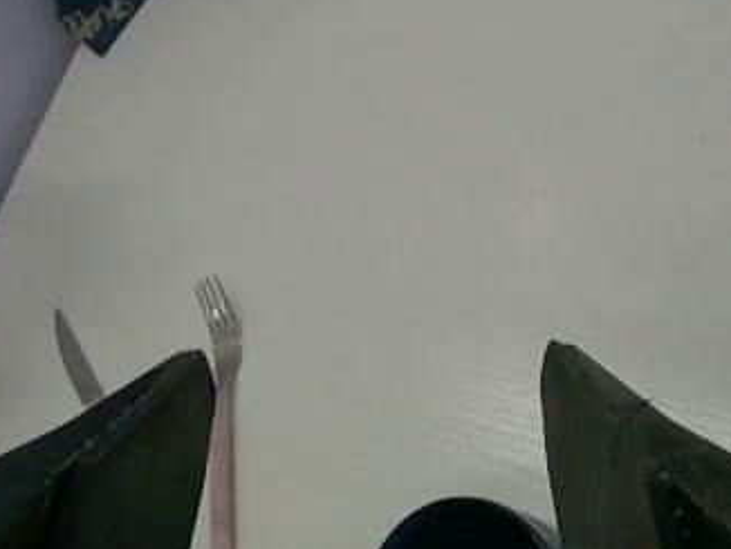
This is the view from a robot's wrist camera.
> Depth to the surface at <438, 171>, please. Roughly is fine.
0.53 meters.
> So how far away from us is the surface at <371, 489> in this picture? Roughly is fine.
0.47 meters.
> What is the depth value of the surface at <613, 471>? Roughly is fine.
0.10 meters.
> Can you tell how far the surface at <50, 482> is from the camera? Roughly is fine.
0.09 meters.
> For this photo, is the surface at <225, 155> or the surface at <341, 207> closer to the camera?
The surface at <341, 207>.
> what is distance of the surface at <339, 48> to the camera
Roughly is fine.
0.63 meters.
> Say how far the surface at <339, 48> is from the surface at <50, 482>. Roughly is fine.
0.57 meters.
